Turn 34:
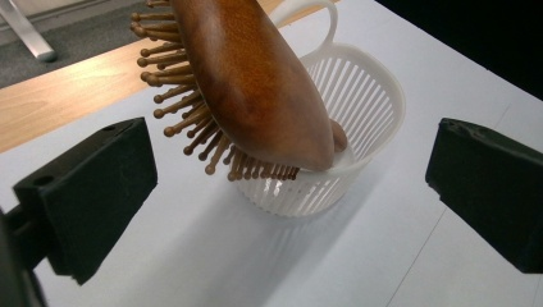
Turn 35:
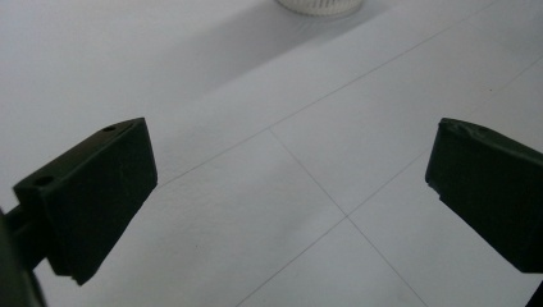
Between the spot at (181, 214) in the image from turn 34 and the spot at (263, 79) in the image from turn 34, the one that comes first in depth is the spot at (263, 79) in the image from turn 34.
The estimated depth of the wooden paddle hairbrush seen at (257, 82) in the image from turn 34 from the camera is 7.0 centimeters.
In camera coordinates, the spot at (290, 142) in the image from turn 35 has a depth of 22.6 centimeters.
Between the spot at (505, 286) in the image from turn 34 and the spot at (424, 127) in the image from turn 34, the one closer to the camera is the spot at (505, 286) in the image from turn 34.
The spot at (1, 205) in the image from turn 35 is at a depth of 17.8 centimeters.
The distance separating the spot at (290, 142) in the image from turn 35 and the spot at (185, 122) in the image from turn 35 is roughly 8.7 centimeters.
